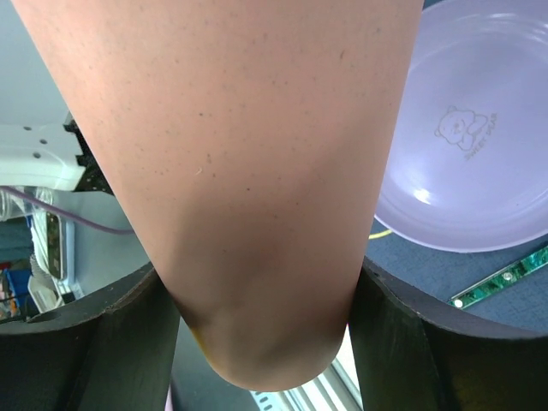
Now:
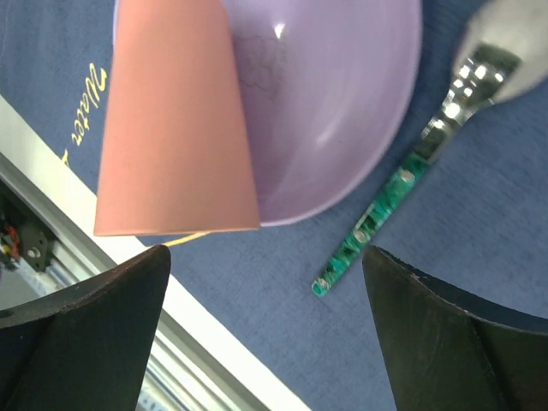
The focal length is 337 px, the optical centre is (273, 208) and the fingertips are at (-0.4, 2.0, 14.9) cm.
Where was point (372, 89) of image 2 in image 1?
out of view
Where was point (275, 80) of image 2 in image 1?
[475, 145]
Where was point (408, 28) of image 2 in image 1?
out of view
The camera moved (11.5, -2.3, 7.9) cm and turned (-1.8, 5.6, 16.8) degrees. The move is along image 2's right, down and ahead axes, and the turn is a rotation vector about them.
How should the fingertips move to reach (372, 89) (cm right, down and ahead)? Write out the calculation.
Match in image 1: out of view, so can't triangulate
Estimated depth ≈ 17.6 cm
Right of the camera = (x - centre x) * depth / focal length = (372 - 273) * 17.6 / 337 = 5.2 cm
Down from the camera = (y - centre y) * depth / focal length = (89 - 208) * 17.6 / 337 = -6.2 cm
Offset = (right, down, depth) - fingertips = (5.2, -6.2, 17.6) - (-0.4, 2.0, 14.9) = (5.6, -8.2, 2.7) cm
Is that point where the fingertips would close? no
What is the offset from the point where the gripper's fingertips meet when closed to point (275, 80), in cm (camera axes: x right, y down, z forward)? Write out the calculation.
Match in image 1: (475, 145)
Lens distortion: small
Without the rotation = (475, 145) rotated by (1.8, -5.6, -16.8) degrees = (408, 88)
Parallax in x = 408 - 275 = 133 px
Pixels from centre = 408 - 273 = 135 px
Depth = (focal length * move right - pixels from centre * move ahead) / parallax = (337 * 11.5 - 135 * 7.9) / 133 = (3875.5 - 1066.5) / 133 = 2809 / 133 = 21.1 cm
Right of the camera = (x - centre x) * depth / focal length = (275 - 273) * 21.1 / 337 = 0.1 cm
Down from the camera = (y - centre y) * depth / focal length = (80 - 208) * 21.1 / 337 = -8.0 cm
Offset = (right, down, depth) - fingertips = (0.1, -8.0, 21.1) - (-0.4, 2.0, 14.9) = (0.5, -10.0, 6.2) cm
Is that point where the fingertips would close? no
